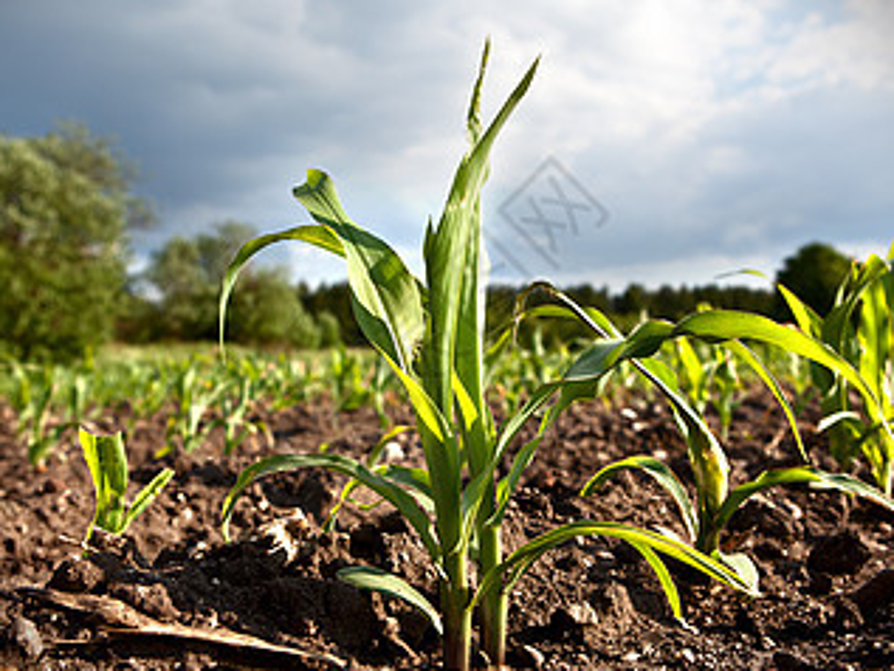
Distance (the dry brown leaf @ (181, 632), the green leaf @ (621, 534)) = 22.0 cm.
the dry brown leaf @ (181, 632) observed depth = 41.0 cm.
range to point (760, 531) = 59.3 cm.
